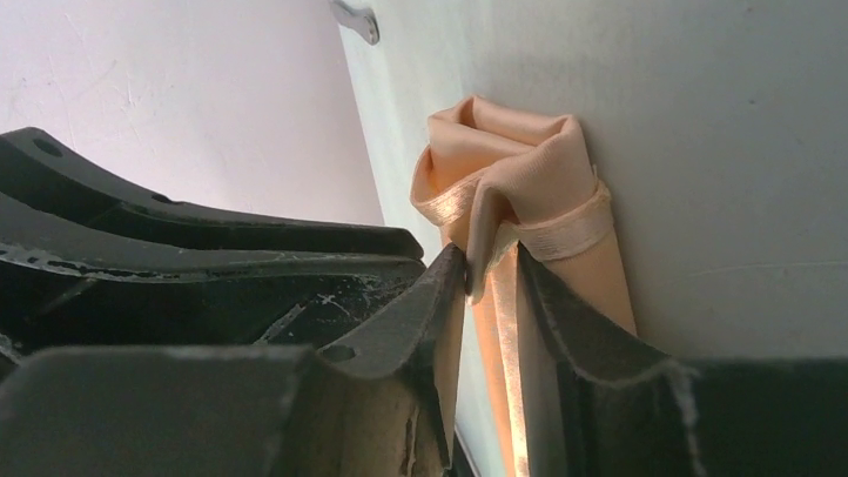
Q1. How far are you from the cloth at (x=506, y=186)? Measure from the fingertips.
A) 4 cm B) 1 cm C) 2 cm D) 9 cm
A1. A

